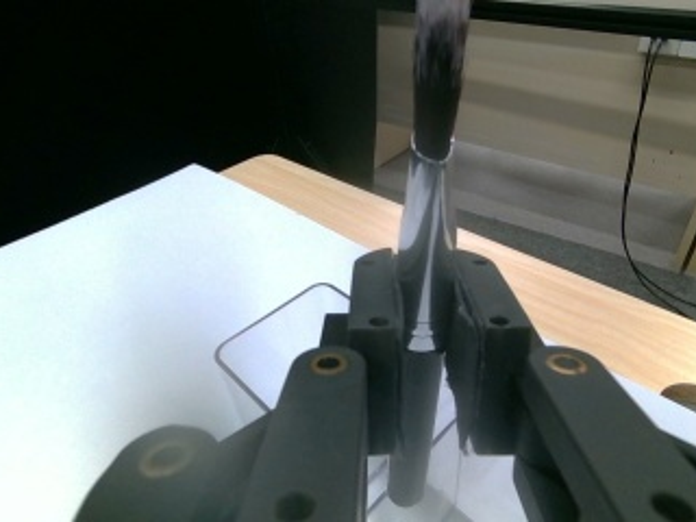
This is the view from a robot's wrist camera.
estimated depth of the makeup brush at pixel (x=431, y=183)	7.9 centimeters
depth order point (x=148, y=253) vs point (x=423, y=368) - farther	point (x=148, y=253)
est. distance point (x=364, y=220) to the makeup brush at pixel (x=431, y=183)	40.6 centimeters
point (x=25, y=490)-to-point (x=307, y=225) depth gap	18.2 centimeters
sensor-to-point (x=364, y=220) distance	48.5 centimeters
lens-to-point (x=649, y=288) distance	128.7 centimeters
